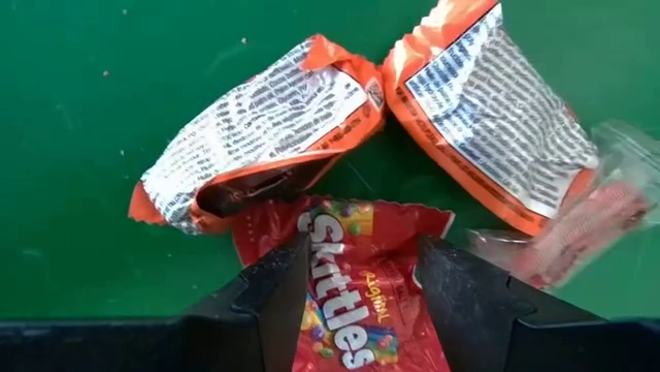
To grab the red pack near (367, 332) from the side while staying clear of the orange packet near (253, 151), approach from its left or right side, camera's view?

right

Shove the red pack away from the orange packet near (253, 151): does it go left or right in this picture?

right

